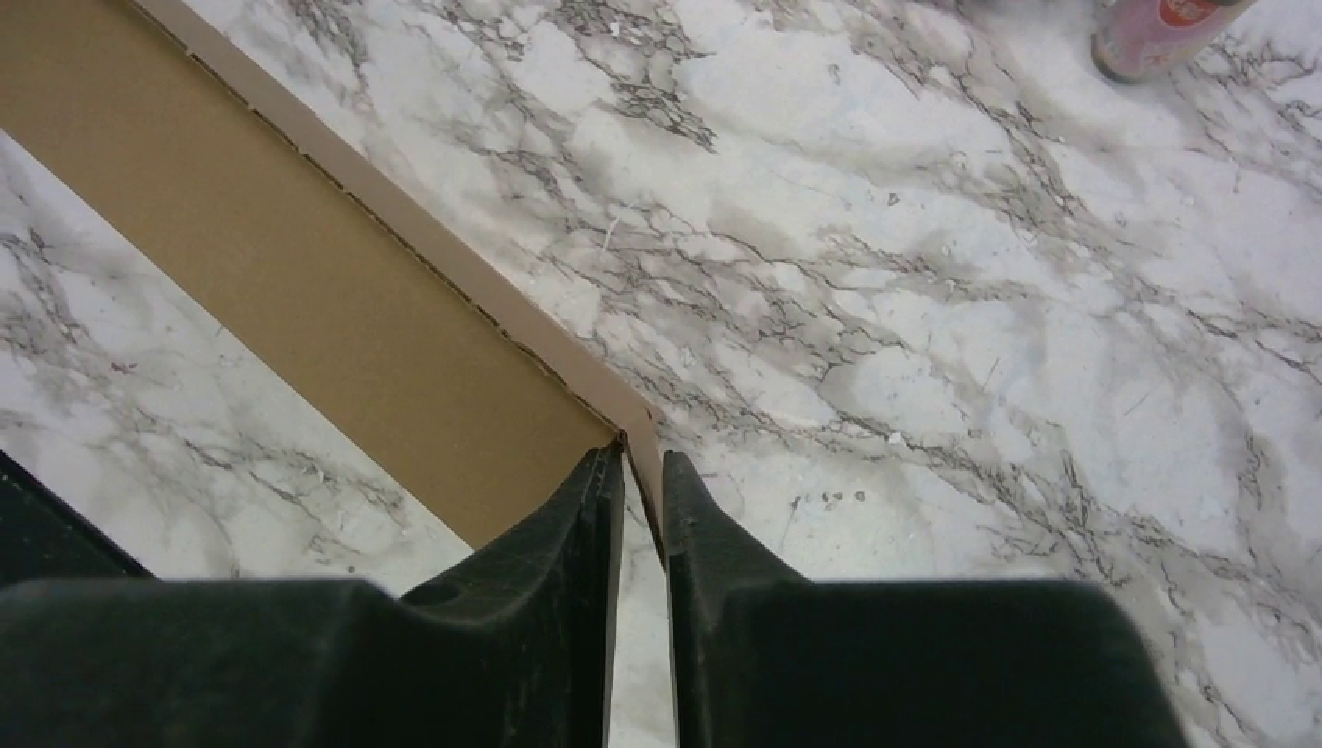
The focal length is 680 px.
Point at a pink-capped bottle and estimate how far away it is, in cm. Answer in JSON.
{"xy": [1154, 31], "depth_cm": 34.1}
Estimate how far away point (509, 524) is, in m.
0.19
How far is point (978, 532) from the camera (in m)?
0.37
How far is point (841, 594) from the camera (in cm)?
3.3
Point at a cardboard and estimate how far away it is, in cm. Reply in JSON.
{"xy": [190, 148], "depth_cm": 19.0}
